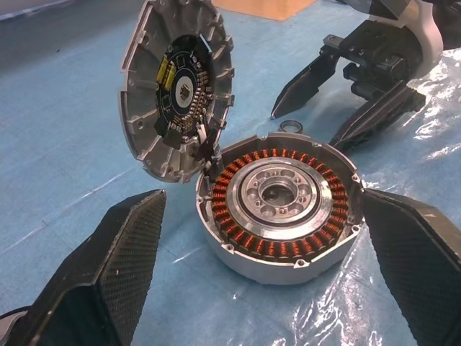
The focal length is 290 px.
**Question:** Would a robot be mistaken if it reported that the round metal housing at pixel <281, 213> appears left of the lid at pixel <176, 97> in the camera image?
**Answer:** yes

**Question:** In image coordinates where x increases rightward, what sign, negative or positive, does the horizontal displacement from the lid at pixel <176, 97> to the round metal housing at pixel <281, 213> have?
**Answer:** positive

